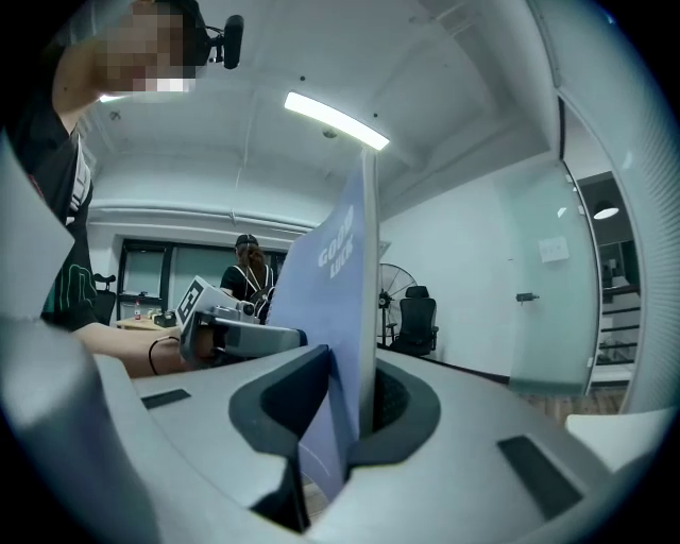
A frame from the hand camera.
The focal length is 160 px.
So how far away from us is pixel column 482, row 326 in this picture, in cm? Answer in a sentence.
The camera sees pixel column 482, row 326 at a depth of 151.4 cm.
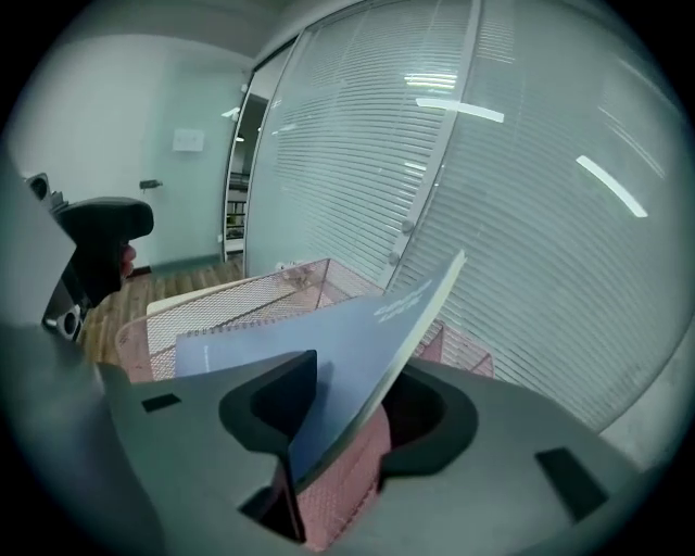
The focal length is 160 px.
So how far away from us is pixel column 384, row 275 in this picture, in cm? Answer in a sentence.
The camera sees pixel column 384, row 275 at a depth of 50.7 cm.
